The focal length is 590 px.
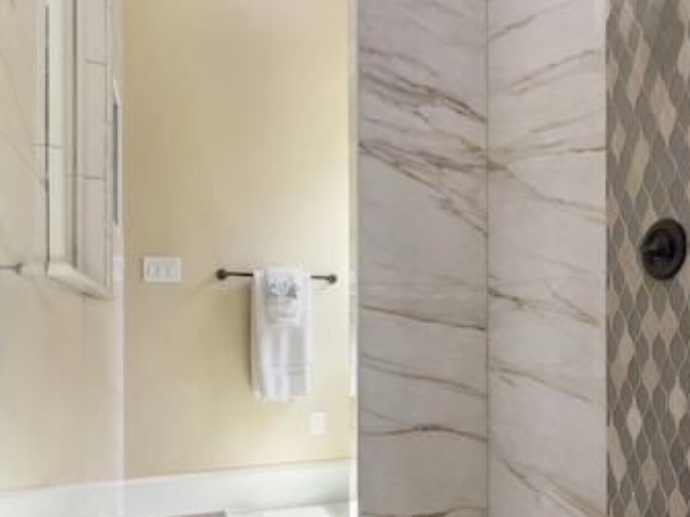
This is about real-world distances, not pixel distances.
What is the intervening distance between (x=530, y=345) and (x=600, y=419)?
0.38 meters

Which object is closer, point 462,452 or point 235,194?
point 462,452

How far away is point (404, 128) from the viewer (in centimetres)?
204

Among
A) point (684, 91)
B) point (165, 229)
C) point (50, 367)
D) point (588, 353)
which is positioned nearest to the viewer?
point (50, 367)

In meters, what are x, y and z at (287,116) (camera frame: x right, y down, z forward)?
(-0.27, -0.73, 3.26)

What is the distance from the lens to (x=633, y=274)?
55.1 inches

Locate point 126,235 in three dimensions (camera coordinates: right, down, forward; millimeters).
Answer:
(-987, -92, 2995)

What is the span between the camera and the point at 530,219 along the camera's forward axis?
6.04 ft

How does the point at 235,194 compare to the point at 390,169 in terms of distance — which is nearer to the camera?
the point at 390,169

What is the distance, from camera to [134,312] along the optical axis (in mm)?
2974

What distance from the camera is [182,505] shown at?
2935mm

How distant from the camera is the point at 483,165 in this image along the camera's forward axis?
2091 mm

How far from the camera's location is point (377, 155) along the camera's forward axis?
2.02m

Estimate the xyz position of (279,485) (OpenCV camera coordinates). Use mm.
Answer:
(-319, 1173, 3046)

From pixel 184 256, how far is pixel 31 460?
95.5 inches

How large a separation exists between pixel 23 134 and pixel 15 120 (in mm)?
39

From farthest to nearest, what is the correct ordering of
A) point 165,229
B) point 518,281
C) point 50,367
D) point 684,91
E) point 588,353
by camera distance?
point 165,229 → point 518,281 → point 588,353 → point 684,91 → point 50,367

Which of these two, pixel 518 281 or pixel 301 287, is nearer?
pixel 518 281

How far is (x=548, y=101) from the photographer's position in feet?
5.83

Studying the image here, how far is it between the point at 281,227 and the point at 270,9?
3.71 ft

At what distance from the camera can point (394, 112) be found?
2036 mm

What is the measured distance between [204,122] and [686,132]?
2.40 metres

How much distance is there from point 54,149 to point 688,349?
4.13 ft
